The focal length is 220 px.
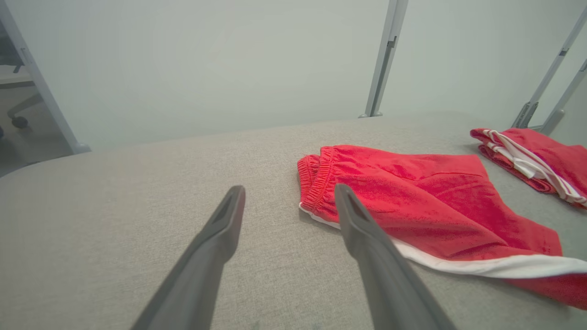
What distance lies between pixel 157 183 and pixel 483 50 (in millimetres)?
1221

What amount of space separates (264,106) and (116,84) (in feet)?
1.357

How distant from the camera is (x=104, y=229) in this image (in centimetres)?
24.3

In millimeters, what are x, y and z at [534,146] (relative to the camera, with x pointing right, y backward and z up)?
(404, -357, 52)

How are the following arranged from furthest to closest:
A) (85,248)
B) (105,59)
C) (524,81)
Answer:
(524,81)
(105,59)
(85,248)

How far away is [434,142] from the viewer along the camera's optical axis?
0.419 meters

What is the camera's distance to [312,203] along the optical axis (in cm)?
23.9

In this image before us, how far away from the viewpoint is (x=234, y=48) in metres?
0.622

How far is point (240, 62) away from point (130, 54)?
0.920 ft

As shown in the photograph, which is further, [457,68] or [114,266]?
[457,68]

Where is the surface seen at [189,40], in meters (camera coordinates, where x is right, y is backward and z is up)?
(-0.273, -0.580, 0.360)

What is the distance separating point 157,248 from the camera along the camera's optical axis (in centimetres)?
22.6

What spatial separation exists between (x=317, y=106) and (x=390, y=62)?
296 mm

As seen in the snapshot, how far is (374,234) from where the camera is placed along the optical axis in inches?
2.89

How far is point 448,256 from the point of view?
0.732 ft

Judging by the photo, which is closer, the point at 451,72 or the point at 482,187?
the point at 482,187

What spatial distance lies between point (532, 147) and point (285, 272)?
45.1 cm

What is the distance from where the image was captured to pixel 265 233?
0.244 m

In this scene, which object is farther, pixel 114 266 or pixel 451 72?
pixel 451 72

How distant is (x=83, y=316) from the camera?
0.176 metres

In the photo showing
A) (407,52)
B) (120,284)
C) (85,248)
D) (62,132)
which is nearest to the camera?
(120,284)

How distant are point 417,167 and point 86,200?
427 millimetres

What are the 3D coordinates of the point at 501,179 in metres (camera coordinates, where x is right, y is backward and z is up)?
(0.322, -0.337, -0.003)
